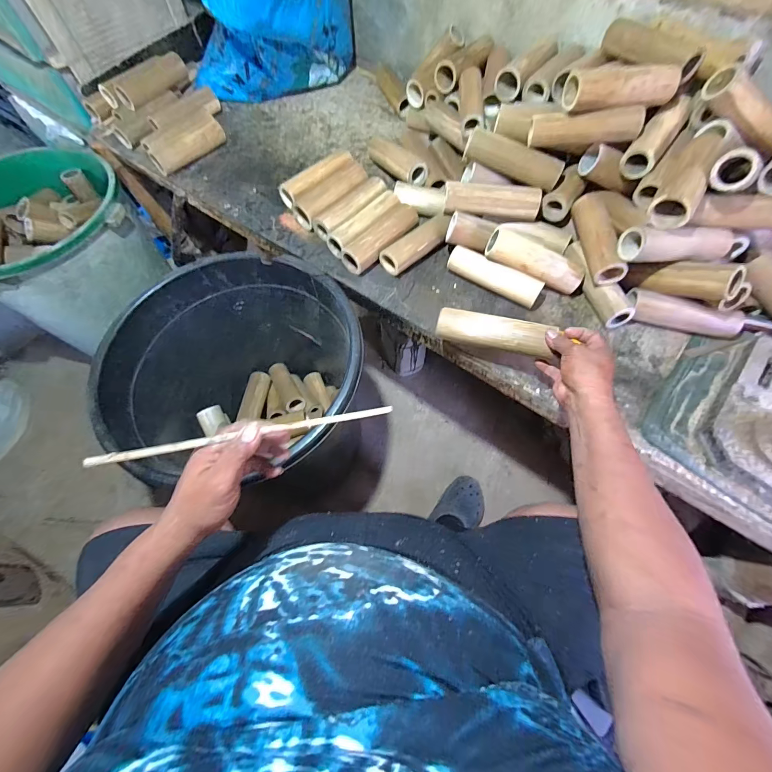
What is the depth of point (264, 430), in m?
0.36
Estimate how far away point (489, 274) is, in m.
0.66
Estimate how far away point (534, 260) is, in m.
0.63
